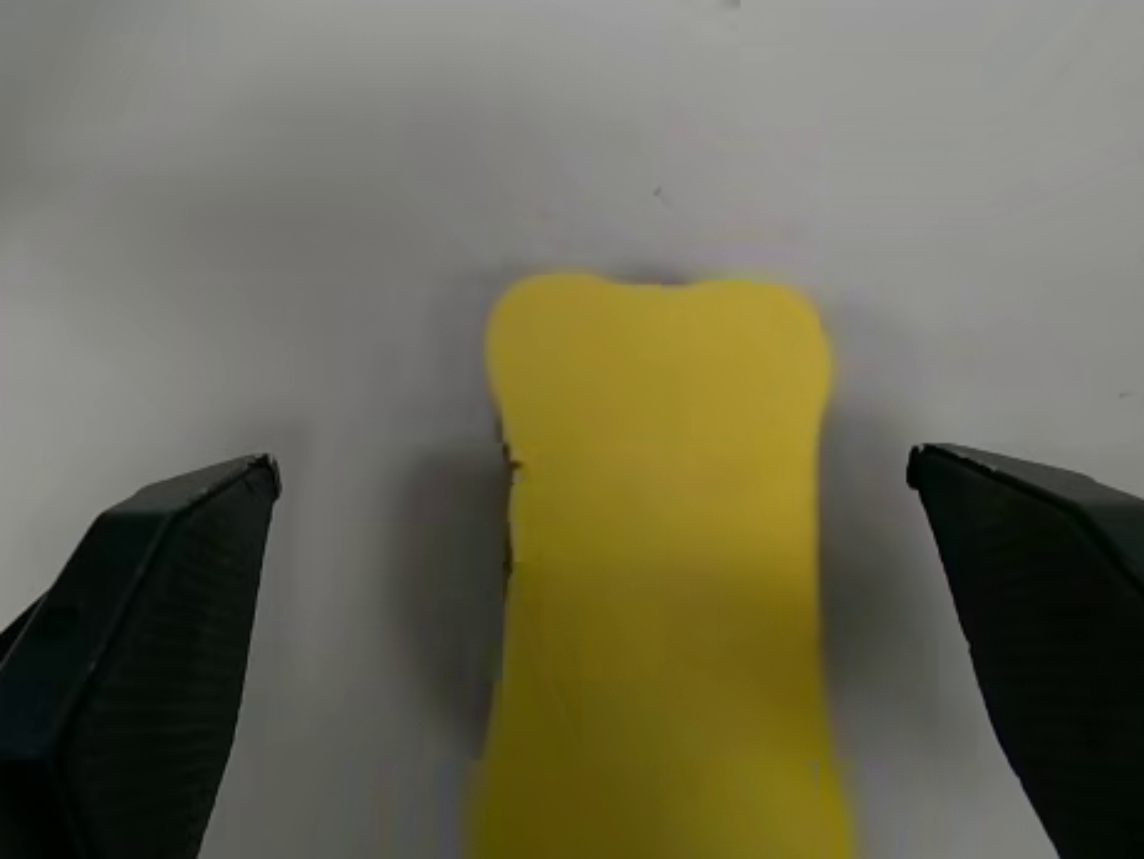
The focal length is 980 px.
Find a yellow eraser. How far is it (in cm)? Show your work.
Pixel: (659, 773)
Opposite edges: (507, 606), (817, 615)
Apparent size = sqrt((817 - 507)**2 + (615 - 606)**2) = 310 px
Physical size ~ 3.0 cm
Depth = focal length * physical size / apparent size = 980 * 3.0 / 310 = 9.5 cm
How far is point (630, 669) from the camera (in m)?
0.09
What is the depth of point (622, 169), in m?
0.13
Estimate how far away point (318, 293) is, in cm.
12.2
